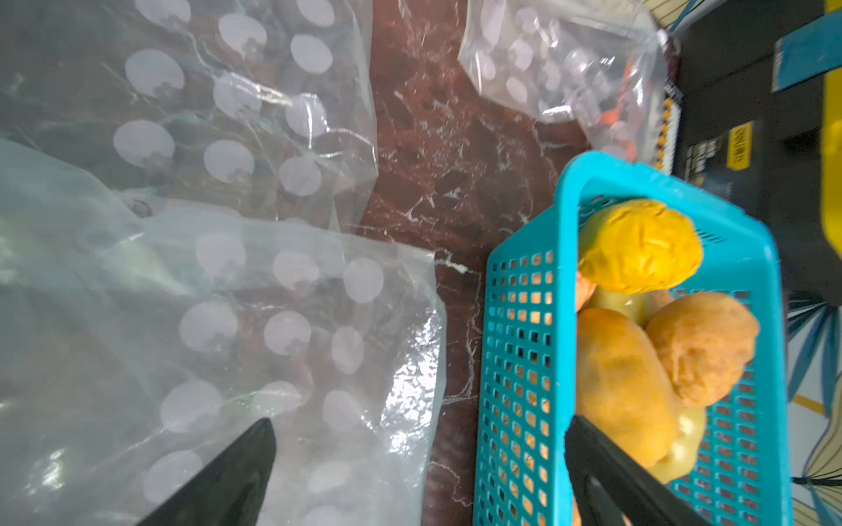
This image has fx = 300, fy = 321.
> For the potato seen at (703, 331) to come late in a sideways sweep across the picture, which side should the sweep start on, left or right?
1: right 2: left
2
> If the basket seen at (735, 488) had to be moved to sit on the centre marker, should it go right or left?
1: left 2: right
1
